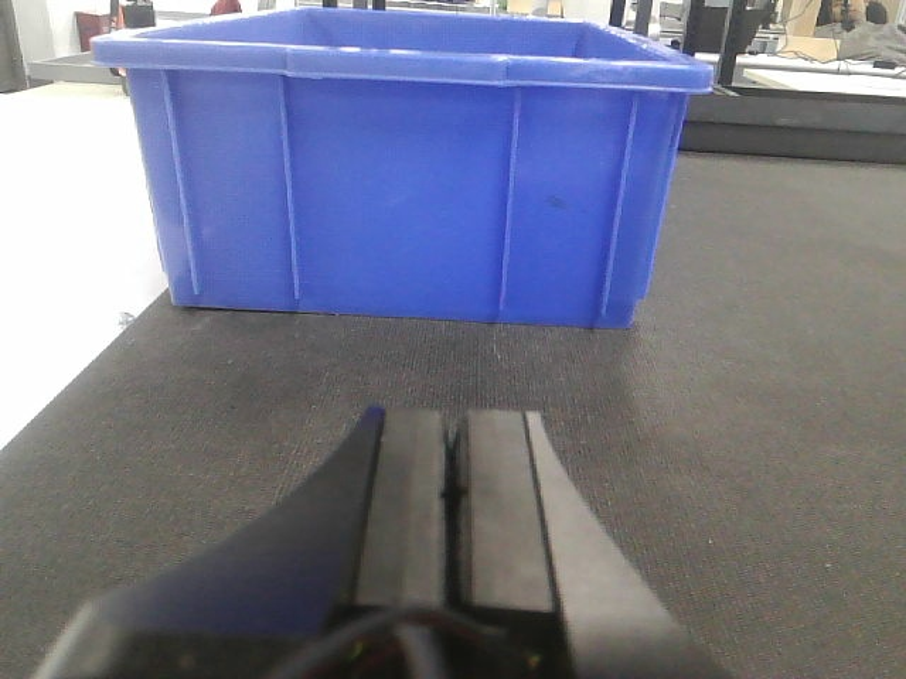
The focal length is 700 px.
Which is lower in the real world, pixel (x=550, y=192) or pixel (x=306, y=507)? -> Pixel (x=550, y=192).
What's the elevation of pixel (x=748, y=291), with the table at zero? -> 0.0 cm.
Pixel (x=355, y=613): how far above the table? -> 14.9 cm.
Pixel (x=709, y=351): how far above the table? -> 0.0 cm.
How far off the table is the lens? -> 20.5 cm.
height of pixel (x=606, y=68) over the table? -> 16.7 cm.
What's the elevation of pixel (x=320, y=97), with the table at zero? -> 14.7 cm.
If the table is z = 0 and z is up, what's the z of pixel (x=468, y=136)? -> 12.7 cm.
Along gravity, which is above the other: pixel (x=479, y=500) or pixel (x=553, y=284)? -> Pixel (x=479, y=500).
